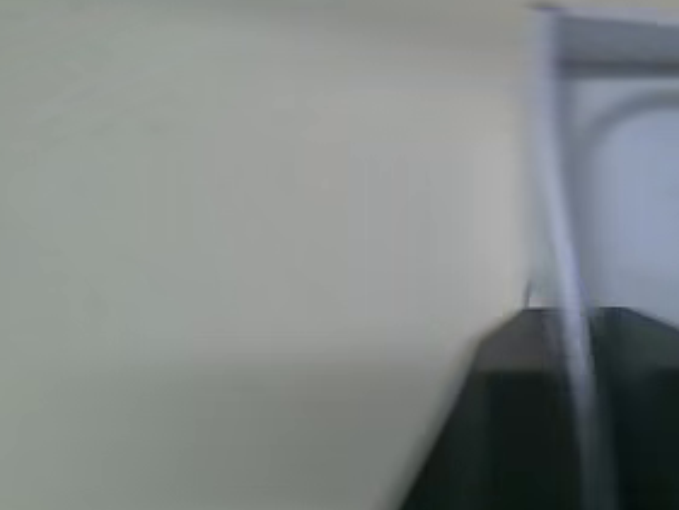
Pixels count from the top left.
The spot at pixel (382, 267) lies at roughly 114 millimetres from the camera.
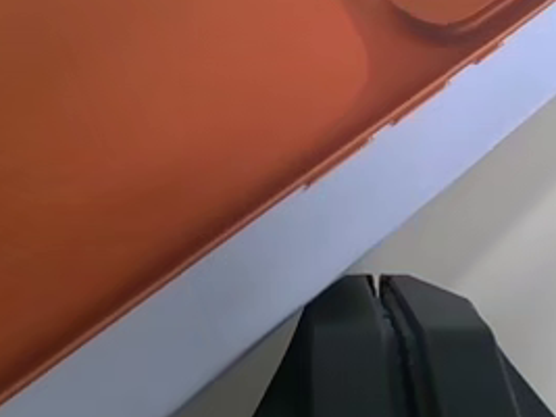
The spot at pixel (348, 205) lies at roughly 86 millimetres from the camera.
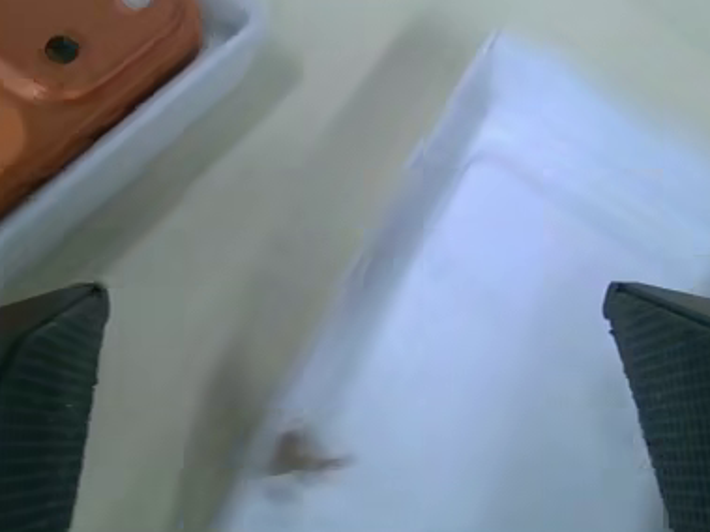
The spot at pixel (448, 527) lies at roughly 140 millimetres from the camera.
